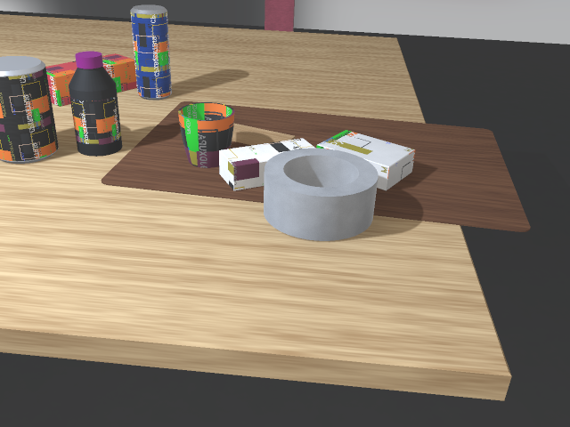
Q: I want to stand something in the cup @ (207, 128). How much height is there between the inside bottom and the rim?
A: approx. 0.06 meters
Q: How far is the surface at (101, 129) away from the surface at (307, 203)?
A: approx. 0.30 meters
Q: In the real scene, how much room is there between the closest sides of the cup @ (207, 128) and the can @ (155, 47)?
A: approx. 0.21 meters
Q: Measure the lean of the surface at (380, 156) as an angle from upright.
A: approx. 90°
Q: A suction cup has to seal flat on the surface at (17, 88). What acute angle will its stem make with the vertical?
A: approx. 90°
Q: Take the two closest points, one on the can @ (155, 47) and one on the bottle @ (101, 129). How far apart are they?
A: approx. 0.16 meters
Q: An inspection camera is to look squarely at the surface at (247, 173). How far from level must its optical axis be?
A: approx. 0°
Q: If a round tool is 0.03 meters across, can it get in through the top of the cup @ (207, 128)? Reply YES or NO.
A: YES
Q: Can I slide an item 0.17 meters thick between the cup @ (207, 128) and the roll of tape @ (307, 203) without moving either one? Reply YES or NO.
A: NO
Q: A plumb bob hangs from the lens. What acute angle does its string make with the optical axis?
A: approx. 61°
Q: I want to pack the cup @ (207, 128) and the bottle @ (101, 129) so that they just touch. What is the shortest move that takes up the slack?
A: approx. 0.08 meters
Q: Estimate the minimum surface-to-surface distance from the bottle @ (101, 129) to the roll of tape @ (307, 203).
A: approx. 0.22 meters
